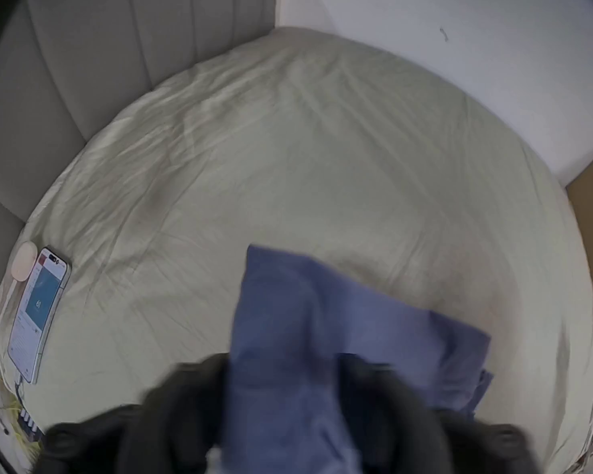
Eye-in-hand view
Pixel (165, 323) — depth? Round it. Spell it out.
seventeen centimetres
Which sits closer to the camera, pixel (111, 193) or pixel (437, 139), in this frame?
pixel (111, 193)
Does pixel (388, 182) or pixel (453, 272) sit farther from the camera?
pixel (388, 182)
